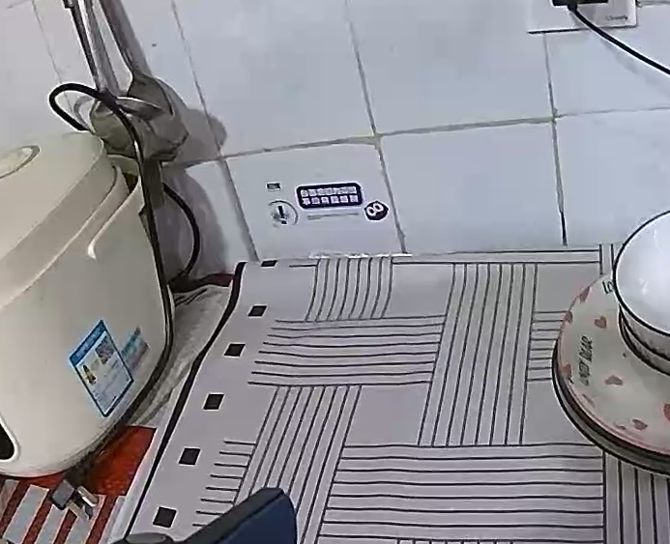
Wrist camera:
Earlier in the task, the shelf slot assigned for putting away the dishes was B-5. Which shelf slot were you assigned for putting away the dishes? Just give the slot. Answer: B-5
Straight-line distance, the cream rice cooker at (x=19, y=300) to the striped mat at (x=404, y=408) in inches? Answer: 11.2 inches
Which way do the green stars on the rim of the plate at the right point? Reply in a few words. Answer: They're pinkish-red hearts, not green stars.
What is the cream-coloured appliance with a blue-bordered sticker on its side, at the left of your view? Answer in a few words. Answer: A rice cooker
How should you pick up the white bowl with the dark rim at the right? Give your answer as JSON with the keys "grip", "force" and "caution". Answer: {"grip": "pinch the rim from above", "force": "gentle", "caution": "lift straight up slowly so the dishes beneath do not shift or chip"}
